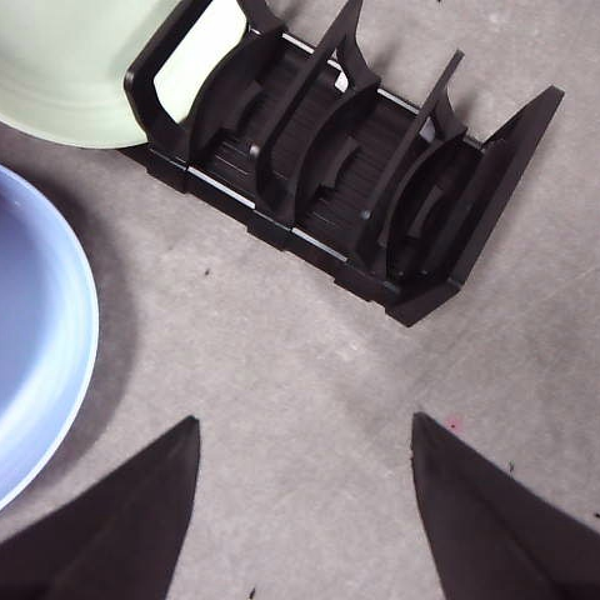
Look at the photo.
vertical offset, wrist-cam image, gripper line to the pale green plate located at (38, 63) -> up: 79mm
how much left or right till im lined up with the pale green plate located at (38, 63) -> left: 129mm
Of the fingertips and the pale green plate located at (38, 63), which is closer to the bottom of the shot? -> the fingertips
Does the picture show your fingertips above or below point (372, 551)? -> above
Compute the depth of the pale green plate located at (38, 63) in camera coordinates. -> 273mm
